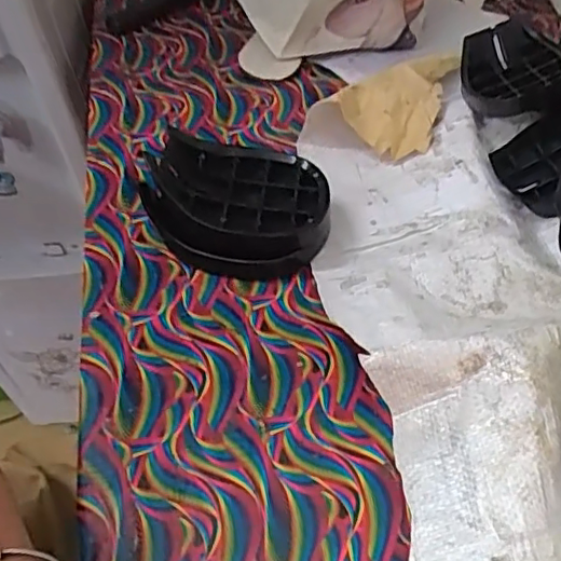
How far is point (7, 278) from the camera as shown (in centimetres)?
91.0

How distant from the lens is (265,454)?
37.4cm

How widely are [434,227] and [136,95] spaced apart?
326 millimetres

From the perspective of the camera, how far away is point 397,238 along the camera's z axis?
479 mm

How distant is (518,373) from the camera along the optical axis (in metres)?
0.35

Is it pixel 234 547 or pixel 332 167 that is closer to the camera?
pixel 234 547

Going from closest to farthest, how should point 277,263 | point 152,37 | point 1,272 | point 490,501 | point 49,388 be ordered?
1. point 490,501
2. point 277,263
3. point 152,37
4. point 1,272
5. point 49,388

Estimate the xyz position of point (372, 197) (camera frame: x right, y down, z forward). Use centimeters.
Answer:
(7.8, -6.6, 52.1)

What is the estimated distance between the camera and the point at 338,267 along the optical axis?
46.4cm

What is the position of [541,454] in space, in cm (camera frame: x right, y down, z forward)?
(14.6, 9.8, 32.6)

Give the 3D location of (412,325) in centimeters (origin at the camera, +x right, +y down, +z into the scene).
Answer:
(8.4, 2.9, 38.7)

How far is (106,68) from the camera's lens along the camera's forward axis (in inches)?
27.01

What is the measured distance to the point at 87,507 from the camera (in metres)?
0.36

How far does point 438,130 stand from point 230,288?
0.24m

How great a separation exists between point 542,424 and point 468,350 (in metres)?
0.06

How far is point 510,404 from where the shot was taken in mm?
342

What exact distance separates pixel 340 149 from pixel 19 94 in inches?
14.55

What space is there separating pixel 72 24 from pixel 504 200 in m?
0.57

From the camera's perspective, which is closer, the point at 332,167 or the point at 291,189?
the point at 291,189

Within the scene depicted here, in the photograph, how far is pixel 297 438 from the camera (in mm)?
379

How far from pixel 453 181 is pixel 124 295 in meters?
0.27

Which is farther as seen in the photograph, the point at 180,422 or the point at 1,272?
the point at 1,272

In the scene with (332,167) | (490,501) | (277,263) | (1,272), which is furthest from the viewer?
(1,272)
